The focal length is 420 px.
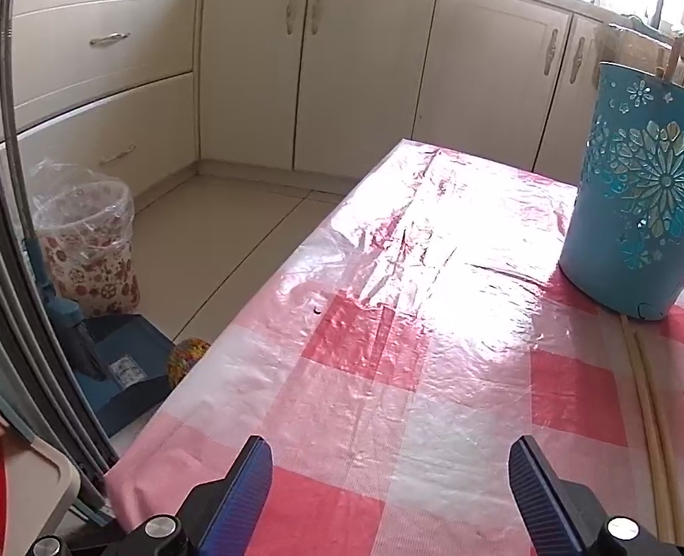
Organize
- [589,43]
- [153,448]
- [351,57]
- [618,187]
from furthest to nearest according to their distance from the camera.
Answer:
1. [351,57]
2. [589,43]
3. [618,187]
4. [153,448]

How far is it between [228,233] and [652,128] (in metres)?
1.11

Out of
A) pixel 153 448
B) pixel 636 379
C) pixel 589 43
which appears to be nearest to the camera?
pixel 153 448

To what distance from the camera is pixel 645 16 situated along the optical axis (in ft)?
3.77

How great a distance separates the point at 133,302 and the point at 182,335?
14.9 centimetres

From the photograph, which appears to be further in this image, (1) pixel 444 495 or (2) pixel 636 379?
(2) pixel 636 379

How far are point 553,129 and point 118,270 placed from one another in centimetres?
116.8

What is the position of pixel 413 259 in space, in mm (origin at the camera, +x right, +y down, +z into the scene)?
(47, -13, 277)

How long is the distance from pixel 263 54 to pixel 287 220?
553 millimetres

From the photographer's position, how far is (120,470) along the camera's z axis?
12.7 cm

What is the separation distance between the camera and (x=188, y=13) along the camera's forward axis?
111.7 centimetres

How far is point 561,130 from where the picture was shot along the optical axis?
1.06 meters

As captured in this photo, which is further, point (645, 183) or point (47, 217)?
point (47, 217)

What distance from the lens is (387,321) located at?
22.0cm

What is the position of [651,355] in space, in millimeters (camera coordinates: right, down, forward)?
(201, 45, 220)

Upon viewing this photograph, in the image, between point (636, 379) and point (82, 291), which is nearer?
point (636, 379)

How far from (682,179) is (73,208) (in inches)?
39.26

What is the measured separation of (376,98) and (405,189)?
943 millimetres

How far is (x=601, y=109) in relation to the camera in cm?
22.8

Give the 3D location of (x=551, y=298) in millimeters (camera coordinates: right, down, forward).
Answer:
(139, 11, 259)

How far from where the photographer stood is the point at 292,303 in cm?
22.1

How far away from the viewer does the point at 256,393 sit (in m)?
0.17

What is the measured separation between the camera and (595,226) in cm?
25.0
